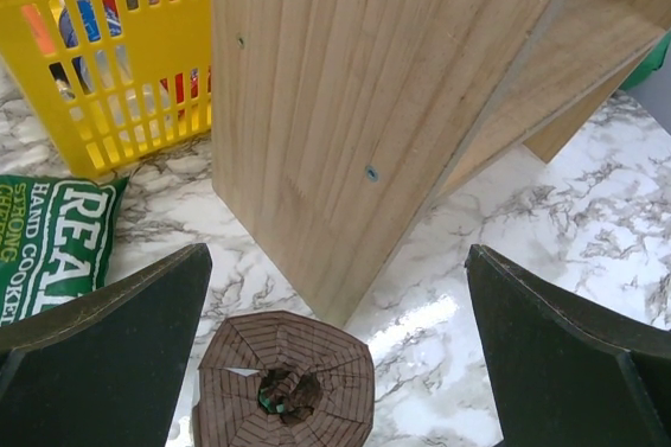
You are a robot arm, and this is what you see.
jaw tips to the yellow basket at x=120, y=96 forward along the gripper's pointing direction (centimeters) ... 23
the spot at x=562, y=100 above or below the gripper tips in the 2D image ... above
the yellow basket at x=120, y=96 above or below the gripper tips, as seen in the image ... above
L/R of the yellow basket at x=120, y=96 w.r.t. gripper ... left
